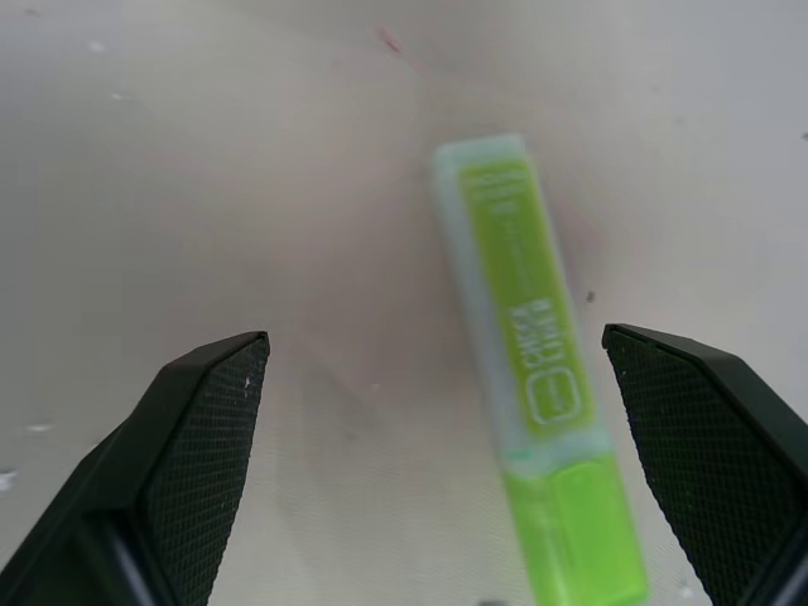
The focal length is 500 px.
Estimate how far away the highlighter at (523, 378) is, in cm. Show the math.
Actual size ≈ 2.3 cm
Edges: (487, 388), (584, 364)
Apparent size = sqrt((584 - 487)^2 + (388 - 364)^2) = 100 px
Depth = focal length * actual size / apparent size = 500 * 2.3 / 100 = 11.5 cm
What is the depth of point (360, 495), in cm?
11.1
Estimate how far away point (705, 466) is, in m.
0.070
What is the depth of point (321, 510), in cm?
10.9
